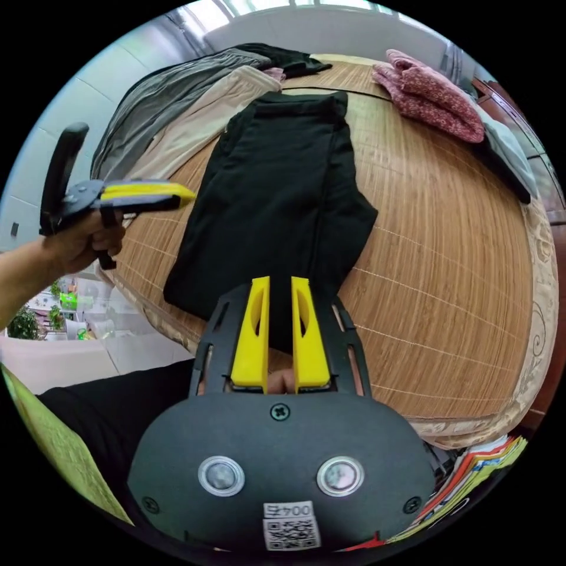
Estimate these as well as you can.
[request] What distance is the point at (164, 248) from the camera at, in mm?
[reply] 243mm
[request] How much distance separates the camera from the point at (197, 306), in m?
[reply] 0.191m
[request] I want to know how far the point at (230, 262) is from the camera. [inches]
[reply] 7.6in
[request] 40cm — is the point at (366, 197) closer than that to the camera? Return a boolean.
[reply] true
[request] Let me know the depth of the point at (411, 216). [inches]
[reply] 6.5in
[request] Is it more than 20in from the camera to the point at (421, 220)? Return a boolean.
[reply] false
